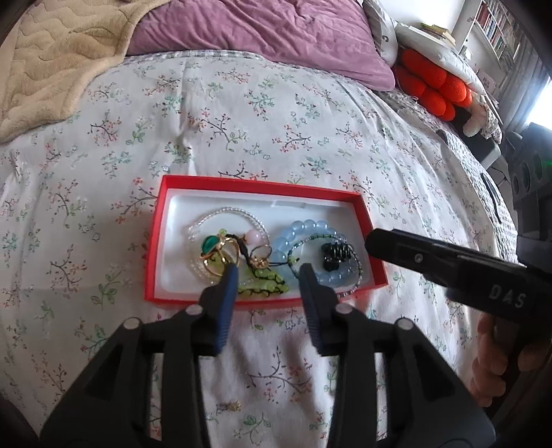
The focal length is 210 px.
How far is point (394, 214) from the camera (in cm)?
26.9
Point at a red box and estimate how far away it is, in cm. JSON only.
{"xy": [186, 182], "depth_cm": 15.4}
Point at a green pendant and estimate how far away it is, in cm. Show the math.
Pixel: (207, 244)
Endpoints: (201, 252), (216, 236)
Apparent size = √((216 - 201)² + (252 - 236)²) = 22 px
Real size ≈ 1.5 cm
Distance = focal length · real size / apparent size = 210 · 1.5 / 22 = 14.3 cm
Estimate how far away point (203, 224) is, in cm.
15.7
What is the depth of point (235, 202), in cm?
17.1
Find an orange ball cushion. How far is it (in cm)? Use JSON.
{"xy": [432, 100], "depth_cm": 56.0}
